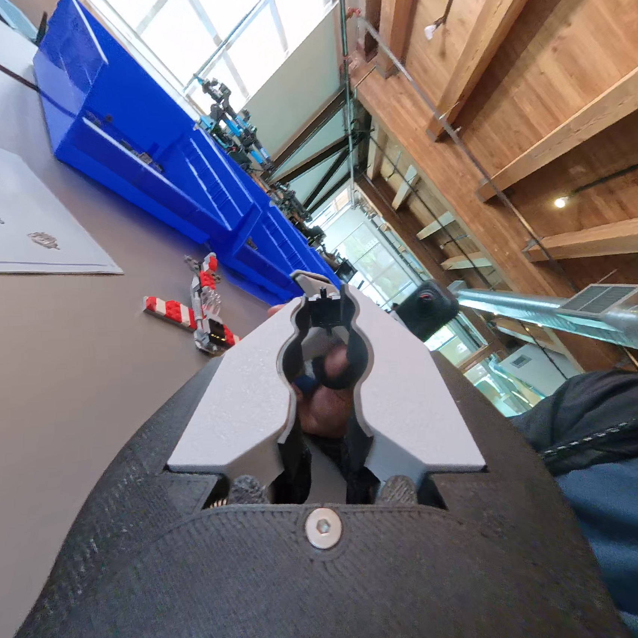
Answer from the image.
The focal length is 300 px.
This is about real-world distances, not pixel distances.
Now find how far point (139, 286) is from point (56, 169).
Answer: Roughly 0.145m.
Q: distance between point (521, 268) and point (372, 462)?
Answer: Roughly 5.717m.
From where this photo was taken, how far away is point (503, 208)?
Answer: Roughly 4.688m.
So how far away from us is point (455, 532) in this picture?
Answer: Roughly 0.049m.
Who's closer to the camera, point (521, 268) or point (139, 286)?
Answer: Point (139, 286).
